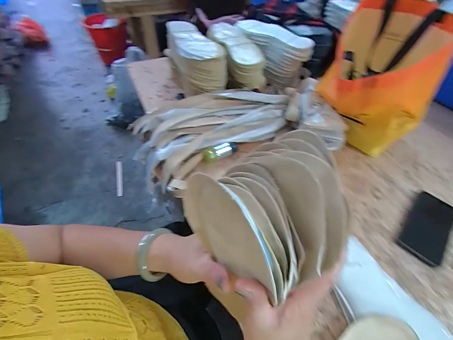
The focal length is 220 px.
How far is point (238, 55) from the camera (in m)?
0.607
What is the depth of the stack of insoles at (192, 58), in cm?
63.0
